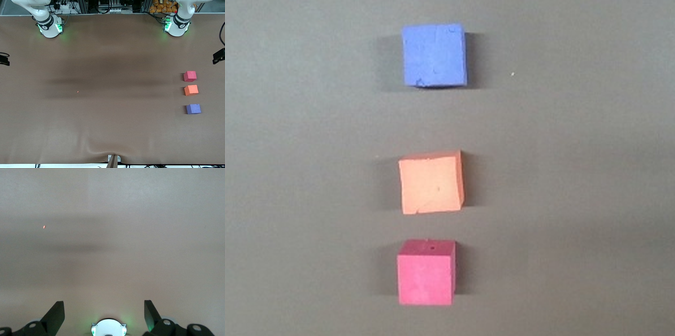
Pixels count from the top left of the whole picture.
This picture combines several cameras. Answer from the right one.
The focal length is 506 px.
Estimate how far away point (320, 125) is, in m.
0.585
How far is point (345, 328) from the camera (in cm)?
64.1
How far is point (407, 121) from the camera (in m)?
0.582
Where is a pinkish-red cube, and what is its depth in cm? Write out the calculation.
Pixel: (427, 275)
Endpoints: (426, 240), (426, 305)
Span in the image = 305 - 240 = 65 px
Real span ≈ 7.6 cm
Depth = focal length · real span / span in the image = 506 · 7.6 / 65 = 59.2 cm
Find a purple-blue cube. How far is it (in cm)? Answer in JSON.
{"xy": [435, 56], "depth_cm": 51.1}
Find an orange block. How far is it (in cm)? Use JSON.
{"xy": [429, 183], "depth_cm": 53.6}
